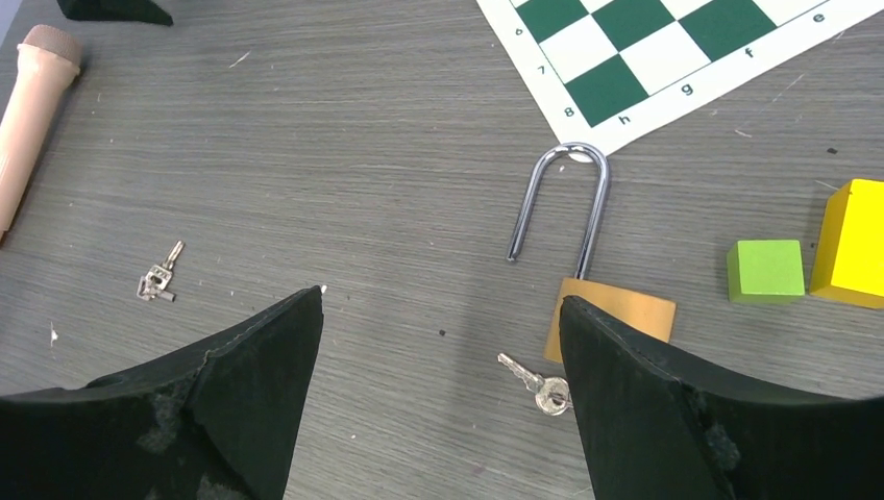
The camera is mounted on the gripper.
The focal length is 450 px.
- Could you estimate how far the green cube located at (765, 270) is from the fingertips of the gripper?
- 154 mm
- Left or right: which way must the jaws travel to line up with the yellow block located at (849, 266)?
- Right
- Is the padlock less than 60 mm away from the gripper tips or not?
- No
- Is the separation between the small key located at (550, 390) and the tool tip below 70 mm?
- No
